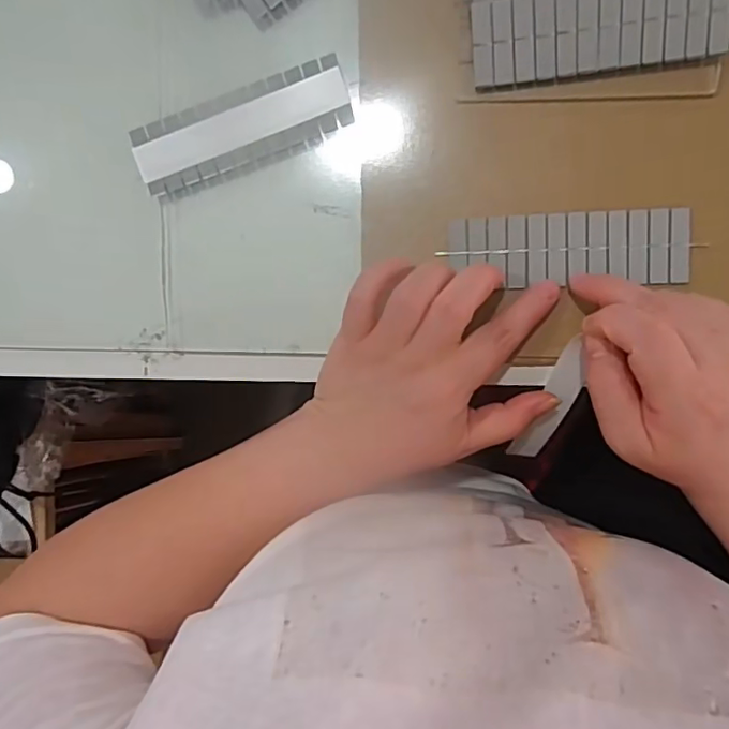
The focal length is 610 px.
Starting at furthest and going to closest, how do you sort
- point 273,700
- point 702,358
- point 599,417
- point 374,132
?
point 374,132 → point 599,417 → point 702,358 → point 273,700

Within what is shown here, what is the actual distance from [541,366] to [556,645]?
151 millimetres

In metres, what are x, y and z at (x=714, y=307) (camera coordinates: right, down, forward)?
(0.167, -0.027, 0.291)

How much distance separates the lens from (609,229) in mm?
328

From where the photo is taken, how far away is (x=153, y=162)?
350 millimetres

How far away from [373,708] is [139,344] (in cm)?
24.6

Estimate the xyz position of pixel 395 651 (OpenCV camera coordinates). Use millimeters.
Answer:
(12, 114, 242)

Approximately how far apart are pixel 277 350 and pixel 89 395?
38.1 cm

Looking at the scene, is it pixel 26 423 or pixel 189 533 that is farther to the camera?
pixel 26 423

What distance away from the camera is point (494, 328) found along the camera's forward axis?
0.318 meters

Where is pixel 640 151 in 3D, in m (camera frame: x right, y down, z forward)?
(0.146, -0.113, 0.324)

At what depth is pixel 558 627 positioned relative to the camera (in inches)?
10.00

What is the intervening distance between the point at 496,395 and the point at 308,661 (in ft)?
0.567

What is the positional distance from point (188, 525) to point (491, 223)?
232 mm

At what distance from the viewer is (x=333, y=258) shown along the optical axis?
356 millimetres

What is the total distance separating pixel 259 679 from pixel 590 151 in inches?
11.78

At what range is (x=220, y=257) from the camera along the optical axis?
1.187ft

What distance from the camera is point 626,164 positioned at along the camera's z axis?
32.6 centimetres

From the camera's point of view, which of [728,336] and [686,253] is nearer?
[728,336]

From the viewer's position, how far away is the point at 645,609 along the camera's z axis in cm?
26.1

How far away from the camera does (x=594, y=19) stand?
30.8cm

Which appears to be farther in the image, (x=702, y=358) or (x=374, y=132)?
(x=374, y=132)

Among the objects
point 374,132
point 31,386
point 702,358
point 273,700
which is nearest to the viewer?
point 273,700
